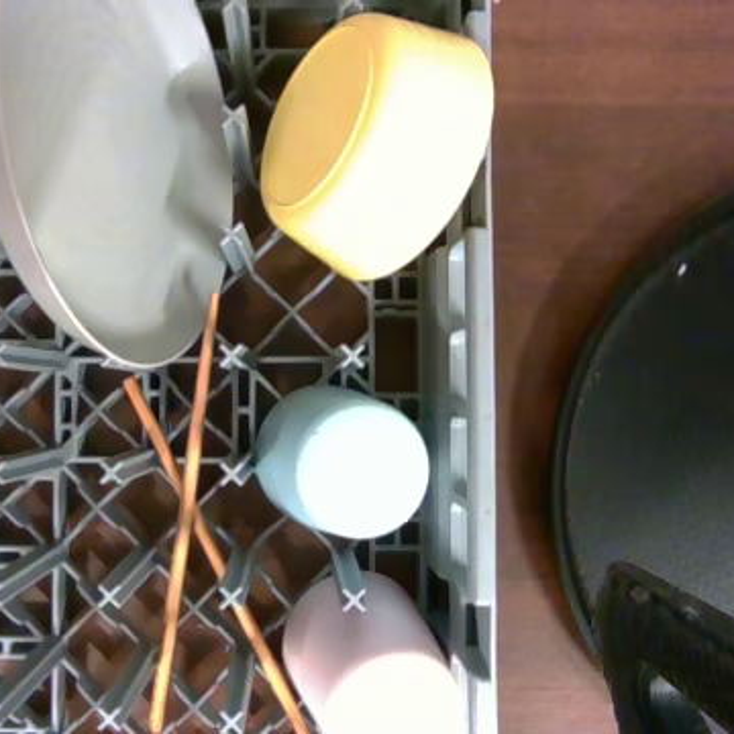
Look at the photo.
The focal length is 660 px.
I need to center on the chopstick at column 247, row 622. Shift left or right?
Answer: left
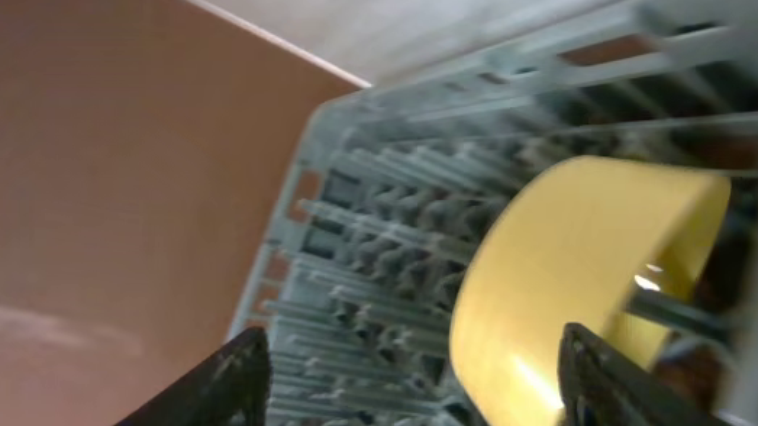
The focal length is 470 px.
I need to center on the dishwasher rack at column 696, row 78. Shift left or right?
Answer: right
